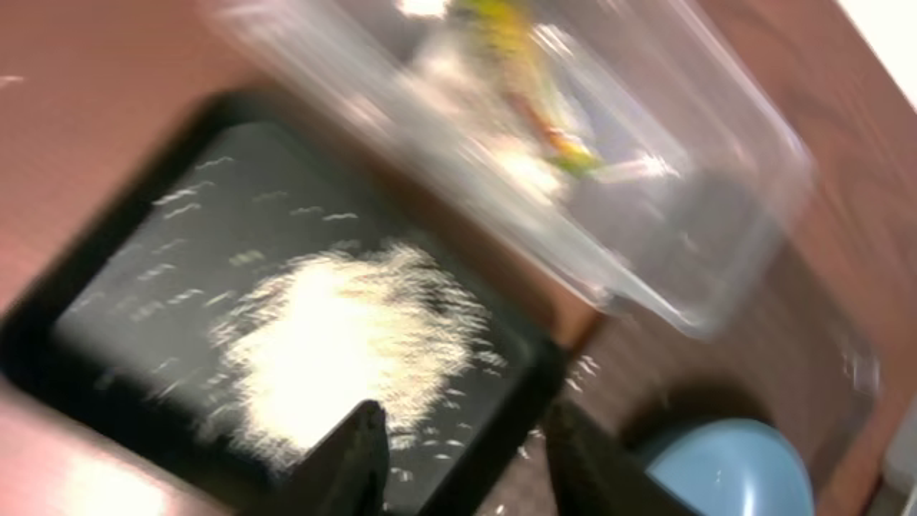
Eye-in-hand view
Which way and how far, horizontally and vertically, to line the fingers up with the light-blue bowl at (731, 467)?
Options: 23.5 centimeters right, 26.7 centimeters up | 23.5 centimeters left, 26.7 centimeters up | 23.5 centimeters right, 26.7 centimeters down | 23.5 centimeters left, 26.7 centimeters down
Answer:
23.5 centimeters right, 26.7 centimeters down
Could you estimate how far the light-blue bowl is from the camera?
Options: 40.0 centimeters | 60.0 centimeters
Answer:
40.0 centimeters
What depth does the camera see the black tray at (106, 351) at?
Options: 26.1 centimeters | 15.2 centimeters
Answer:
26.1 centimeters
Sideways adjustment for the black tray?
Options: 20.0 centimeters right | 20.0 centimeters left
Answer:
20.0 centimeters left
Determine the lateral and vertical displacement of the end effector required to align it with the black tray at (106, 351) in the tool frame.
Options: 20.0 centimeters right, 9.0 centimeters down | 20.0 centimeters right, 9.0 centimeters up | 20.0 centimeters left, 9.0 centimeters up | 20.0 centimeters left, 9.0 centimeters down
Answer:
20.0 centimeters left, 9.0 centimeters down
